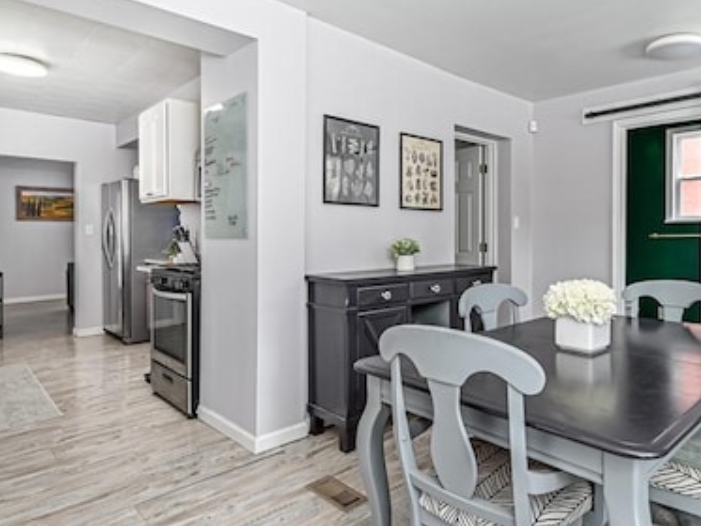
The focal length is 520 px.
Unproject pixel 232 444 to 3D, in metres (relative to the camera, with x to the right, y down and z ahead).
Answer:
(-0.64, 1.02, 3.08)

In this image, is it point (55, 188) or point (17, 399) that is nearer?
point (17, 399)

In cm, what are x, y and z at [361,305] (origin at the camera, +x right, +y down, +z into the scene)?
(8, 23, 290)

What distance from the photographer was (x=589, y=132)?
437 cm

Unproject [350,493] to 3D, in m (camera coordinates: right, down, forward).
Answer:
(0.02, 1.04, 2.40)

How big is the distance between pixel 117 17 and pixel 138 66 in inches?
68.8

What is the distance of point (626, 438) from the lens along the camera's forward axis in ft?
3.35

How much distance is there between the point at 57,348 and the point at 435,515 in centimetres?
542

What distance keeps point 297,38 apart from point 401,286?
1549 mm

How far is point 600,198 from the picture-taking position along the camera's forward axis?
4298 millimetres

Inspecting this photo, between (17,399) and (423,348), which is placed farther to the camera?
(17,399)

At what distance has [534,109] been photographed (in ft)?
15.8

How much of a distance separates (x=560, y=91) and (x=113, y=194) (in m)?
4.81

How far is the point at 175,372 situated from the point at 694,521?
10.2 ft

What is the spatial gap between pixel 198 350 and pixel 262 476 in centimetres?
117

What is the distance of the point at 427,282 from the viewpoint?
3.25 m

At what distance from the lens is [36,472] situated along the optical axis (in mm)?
2847

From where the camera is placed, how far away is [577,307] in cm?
173

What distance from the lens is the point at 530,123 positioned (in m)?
4.79

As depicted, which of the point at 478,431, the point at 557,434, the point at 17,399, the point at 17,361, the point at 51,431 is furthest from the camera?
the point at 17,361

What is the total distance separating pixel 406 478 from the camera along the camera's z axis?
1.42 metres

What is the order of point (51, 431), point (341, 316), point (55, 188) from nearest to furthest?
point (341, 316), point (51, 431), point (55, 188)

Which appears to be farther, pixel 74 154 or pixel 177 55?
pixel 74 154
